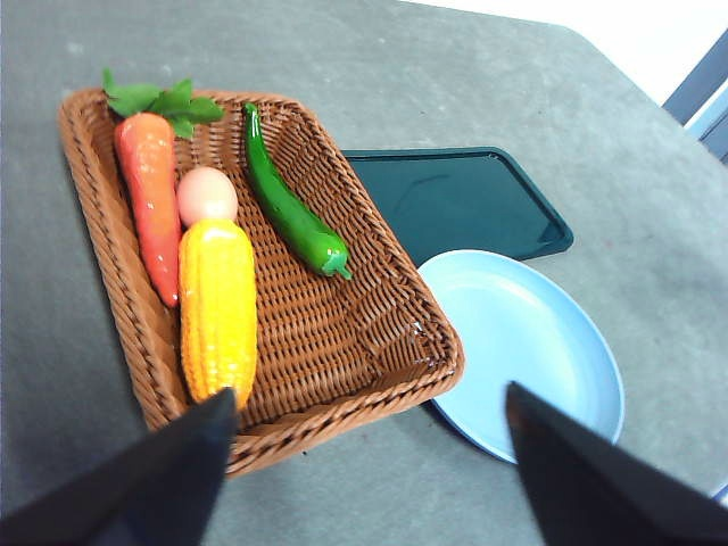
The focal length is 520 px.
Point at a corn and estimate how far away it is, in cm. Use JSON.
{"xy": [217, 307], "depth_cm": 30.5}
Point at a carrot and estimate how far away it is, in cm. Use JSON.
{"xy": [151, 200], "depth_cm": 34.8}
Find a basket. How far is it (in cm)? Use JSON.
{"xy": [375, 341], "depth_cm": 37.9}
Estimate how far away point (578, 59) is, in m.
1.00
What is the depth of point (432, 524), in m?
0.33
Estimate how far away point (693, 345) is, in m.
0.56
